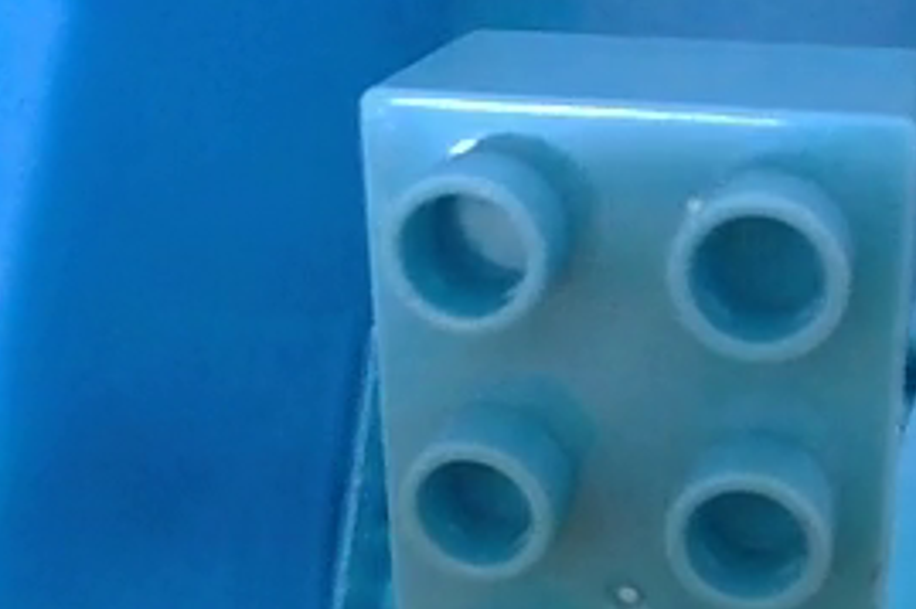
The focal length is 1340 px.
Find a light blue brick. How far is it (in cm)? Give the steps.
Position in the image: (641, 239)
Edges: (394, 512), (887, 535)
Size in pixels = sqrt((887 - 394)^2 + (535 - 512)^2) = 494 px
Real size ≈ 3.0 cm
Depth = focal length * real size / size in pixels = 1340 * 3.0 / 494 = 8.1 cm
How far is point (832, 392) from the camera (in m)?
0.078
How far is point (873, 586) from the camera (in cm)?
8.2
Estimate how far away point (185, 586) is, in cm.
15.7
